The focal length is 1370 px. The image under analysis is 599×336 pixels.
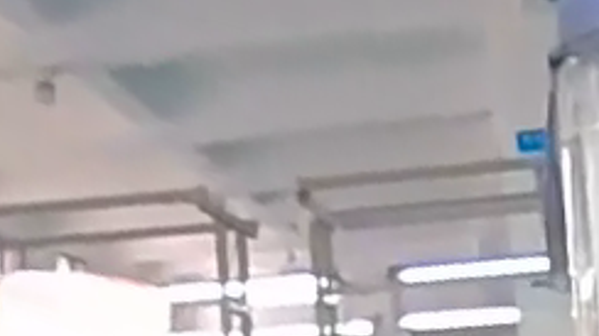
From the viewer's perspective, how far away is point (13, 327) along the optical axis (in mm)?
561

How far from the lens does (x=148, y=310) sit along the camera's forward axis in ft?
2.00

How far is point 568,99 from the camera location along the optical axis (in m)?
0.65

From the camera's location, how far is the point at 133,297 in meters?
0.61

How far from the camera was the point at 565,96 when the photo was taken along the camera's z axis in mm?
648

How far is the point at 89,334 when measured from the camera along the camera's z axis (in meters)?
0.58
